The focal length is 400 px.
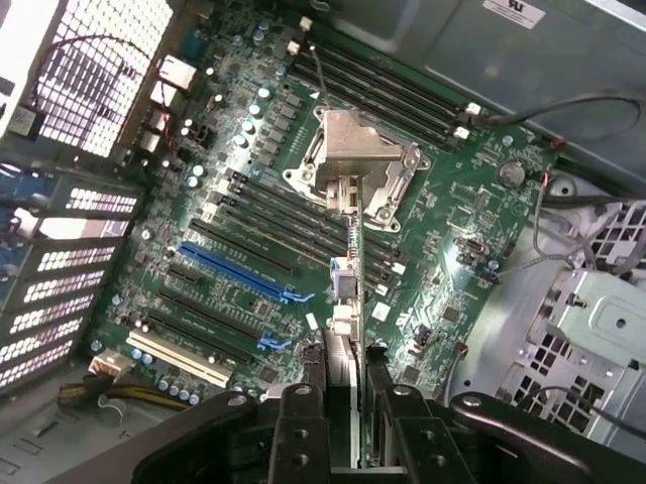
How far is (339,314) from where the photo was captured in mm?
158

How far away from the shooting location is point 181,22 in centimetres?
28.3

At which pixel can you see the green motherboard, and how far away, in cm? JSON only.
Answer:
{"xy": [460, 301], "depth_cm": 32.0}

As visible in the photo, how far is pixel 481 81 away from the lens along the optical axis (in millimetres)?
285

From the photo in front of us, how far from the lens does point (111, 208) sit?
270 millimetres

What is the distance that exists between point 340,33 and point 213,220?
0.579 ft

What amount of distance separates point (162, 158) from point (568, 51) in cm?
27.9

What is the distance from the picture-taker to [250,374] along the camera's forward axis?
1.052ft

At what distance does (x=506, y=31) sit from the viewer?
224 millimetres

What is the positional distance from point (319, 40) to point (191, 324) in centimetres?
24.4

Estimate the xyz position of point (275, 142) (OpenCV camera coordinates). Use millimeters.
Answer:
(-37, -82, 311)

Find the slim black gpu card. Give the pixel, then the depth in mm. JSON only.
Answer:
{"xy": [346, 292], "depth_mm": 153}

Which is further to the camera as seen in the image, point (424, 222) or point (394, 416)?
point (424, 222)

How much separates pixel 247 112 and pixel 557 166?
0.847 ft

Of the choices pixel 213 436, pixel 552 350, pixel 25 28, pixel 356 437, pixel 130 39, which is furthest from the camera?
pixel 552 350

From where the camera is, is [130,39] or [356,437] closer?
[356,437]

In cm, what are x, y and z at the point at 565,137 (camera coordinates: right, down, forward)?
(18.8, -8.5, 30.3)

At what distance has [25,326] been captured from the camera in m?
0.236

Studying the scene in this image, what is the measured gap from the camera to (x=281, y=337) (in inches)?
12.57
